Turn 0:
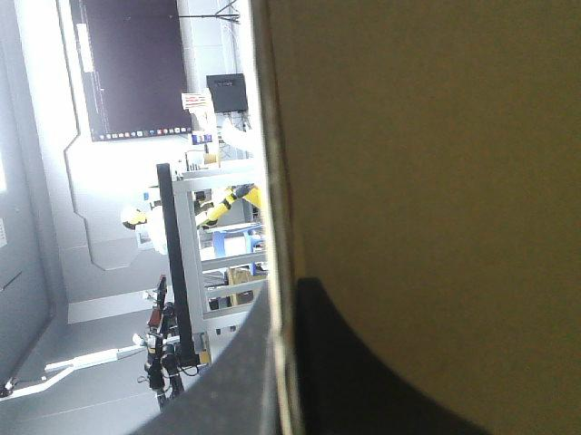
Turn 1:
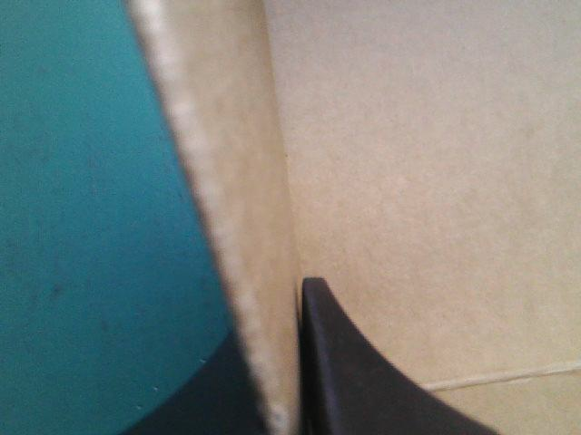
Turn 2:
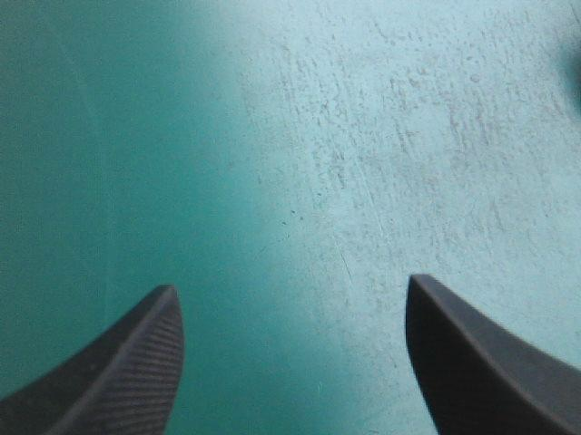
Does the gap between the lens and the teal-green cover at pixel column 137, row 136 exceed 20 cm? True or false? true
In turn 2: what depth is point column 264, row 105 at I'd estimate 45 cm.
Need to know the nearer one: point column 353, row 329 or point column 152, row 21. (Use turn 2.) point column 353, row 329
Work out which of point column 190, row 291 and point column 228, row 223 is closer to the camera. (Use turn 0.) Pretty sure it's point column 190, row 291.
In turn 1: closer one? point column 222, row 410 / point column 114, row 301 Pretty sure it's point column 222, row 410.
